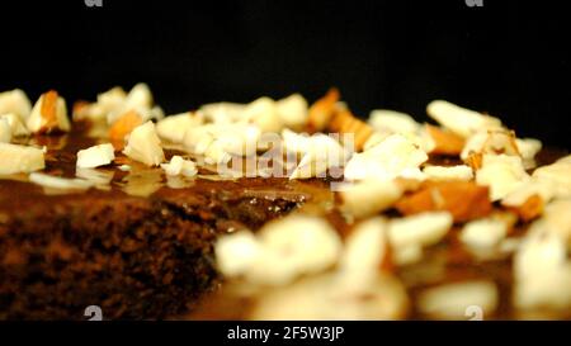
Question: Please tell me how long the chopped nut seen at (x=334, y=299) is.
Answer: approx. 1.3 cm

Question: How far off is the chopped nut seen at (x=334, y=299) from whoever took this picture?
Answer: approx. 9.1 cm

